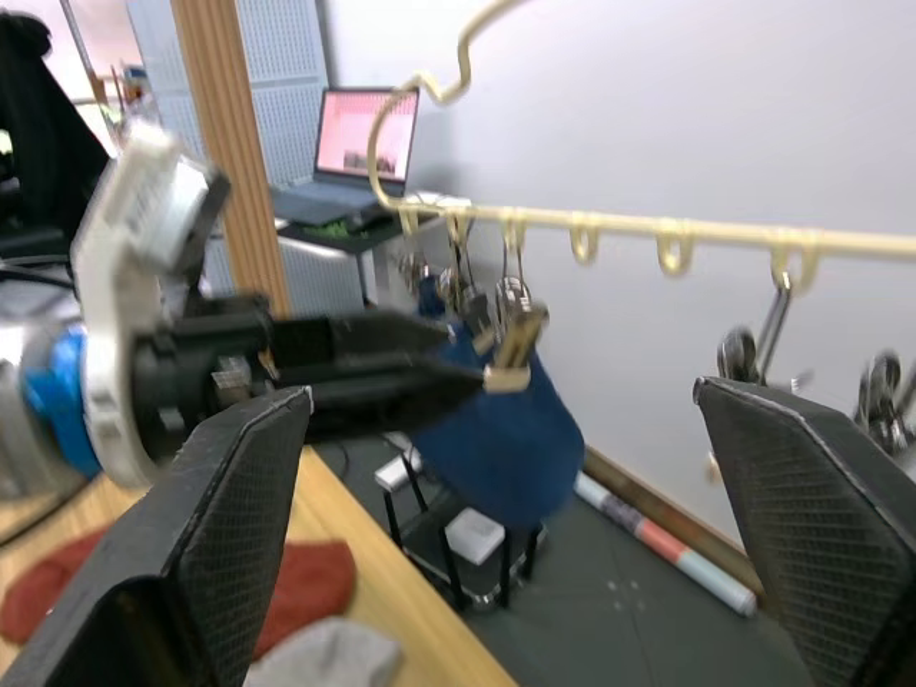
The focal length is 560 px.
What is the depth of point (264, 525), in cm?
8.0
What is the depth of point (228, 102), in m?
0.466
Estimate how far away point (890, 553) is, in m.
0.060
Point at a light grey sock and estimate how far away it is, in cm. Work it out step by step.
Position in the image: (338, 651)
Edges: (268, 652), (400, 652)
Size in the image = 400 - 268 = 132 px
Physical size ≈ 8.0 cm
Depth = focal length * physical size / size in the image = 560 * 8.0 / 132 = 33.9 cm
